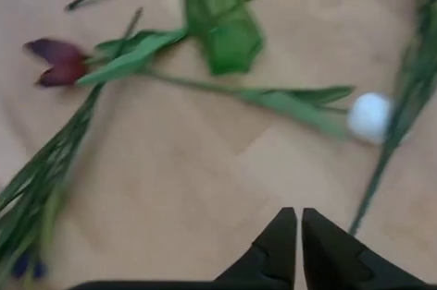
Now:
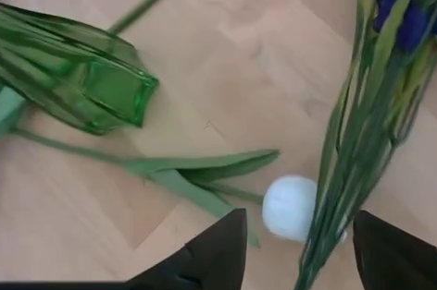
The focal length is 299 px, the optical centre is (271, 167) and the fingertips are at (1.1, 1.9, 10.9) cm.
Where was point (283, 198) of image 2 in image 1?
[364, 107]
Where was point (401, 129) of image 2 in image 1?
out of view
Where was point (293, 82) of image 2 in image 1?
[364, 44]
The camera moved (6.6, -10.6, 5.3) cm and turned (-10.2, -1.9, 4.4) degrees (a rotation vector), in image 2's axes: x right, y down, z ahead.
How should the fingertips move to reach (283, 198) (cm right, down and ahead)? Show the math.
In image 1: (364, 107)
Lens distortion: small
Without the rotation = (364, 107) rotated by (10.2, 1.9, -4.4) degrees = (373, 40)
Shift in y = 40 − 198 = -158 px
Pixels from centre = 40 − 167 = -127 px
Depth = (focal length × move down − pixels from centre × move ahead) / shift = (299 × (-10.6) − (-127) × 5.3) / (-158) = (-3169.4 − (-673.1)) / (-158) = -2496.3 / (-158) = 15.8 cm
Right of the camera = (x − centre x) × depth / focal length = (283 − 271) × 15.8 / 299 = 0.6 cm
Down from the camera = (y − centre y) × depth / focal length = (198 − 167) × 15.8 / 299 = 1.6 cm
From the fingertips = (right, down, depth) − fingertips = (0.6, 1.6, 15.8) − (1.1, 1.9, 10.9) = (-0.5, -0.3, 4.9) cm
Would closing now pinch that exact spot? no
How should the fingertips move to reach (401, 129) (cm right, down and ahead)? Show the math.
In image 1: out of view, so can't triangulate
Depth by eye ≈ 16.0 cm
Right of the camera = (x − centre x) × depth / focal length = (401 − 271) × 16.0 / 299 = 7.0 cm
Down from the camera = (y − centre y) × depth / focal length = (129 − 167) × 16.0 / 299 = -2.0 cm
From the fingertips = (right, down, depth) − fingertips = (7.0, -2.0, 16.0) − (1.1, 1.9, 10.9) = (5.9, -3.9, 5.1) cm
Would closing now pinch that exact spot? no
